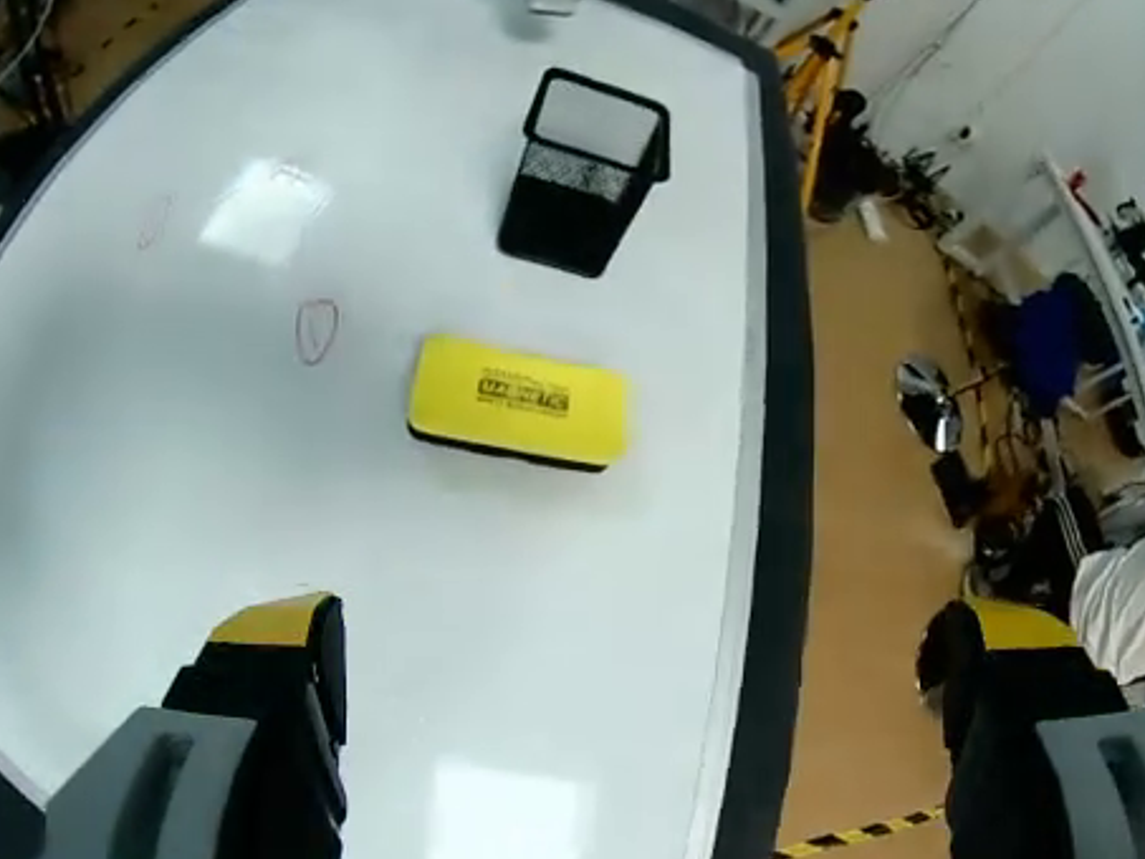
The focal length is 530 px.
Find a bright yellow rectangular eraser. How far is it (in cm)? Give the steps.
Position in the image: (484, 400)
Opposite edges: (413, 383), (626, 426)
Size in the image = sqrt((626 - 413)^2 + (426 - 383)^2) = 217 px
Actual size ≈ 10.8 cm
Depth = focal length * actual size / size in the image = 530 * 10.8 / 217 = 26.4 cm
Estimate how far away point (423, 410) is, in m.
0.23
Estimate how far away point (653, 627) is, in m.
0.26
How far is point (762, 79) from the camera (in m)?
0.58
